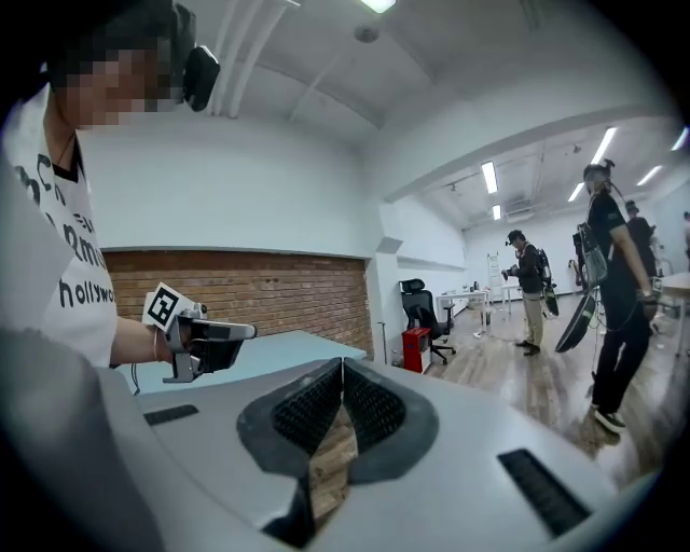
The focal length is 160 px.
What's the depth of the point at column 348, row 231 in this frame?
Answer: Approx. 172 centimetres
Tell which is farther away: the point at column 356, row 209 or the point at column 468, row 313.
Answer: The point at column 468, row 313
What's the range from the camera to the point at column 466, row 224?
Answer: Approx. 489 centimetres
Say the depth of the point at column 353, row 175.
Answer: Approx. 191 centimetres
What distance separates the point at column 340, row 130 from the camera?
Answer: Approx. 174 centimetres
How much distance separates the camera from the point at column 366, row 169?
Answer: Approx. 201 centimetres
